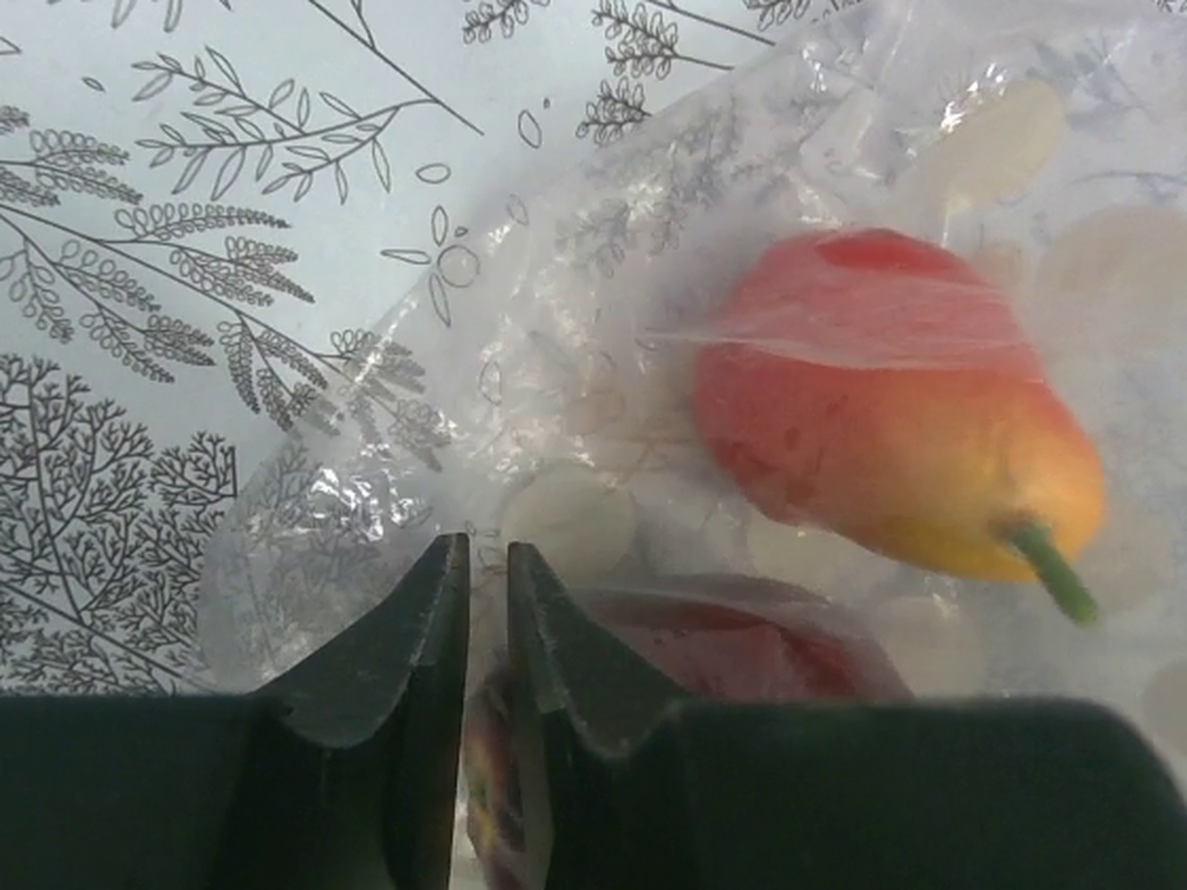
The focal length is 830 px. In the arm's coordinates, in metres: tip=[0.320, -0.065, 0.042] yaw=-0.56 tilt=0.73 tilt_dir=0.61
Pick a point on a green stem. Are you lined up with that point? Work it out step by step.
Green stem: pixel (1029, 538)
Where the gripper would land, going straight down: (446, 520)
Offset right in the image ≈ 0.072 m
Offset up in the image ≈ 0.011 m (measured in the arm's xy plane; from this camera angle, the point appears below the landing spot)
Image right, in the arm's axes = (cos(yaw), sin(yaw)) = (cos(-0.56), sin(-0.56)) = (0.847, -0.531)
Image up, in the arm's axes = (-sin(yaw), cos(yaw)) = (0.531, 0.847)
Move = offset right × image right + offset up × image up = 0.072 × (0.847, -0.531) + 0.011 × (0.531, 0.847) = (0.067, -0.029) m
Goal = tip + move = (0.320, -0.065) + (0.067, -0.029) = (0.387, -0.094) m
Distance to move = √(0.067² + (-0.029)²) = 0.073 m
Lined up (within 0.02 m)? 0.073 ≥ 0.02, so no
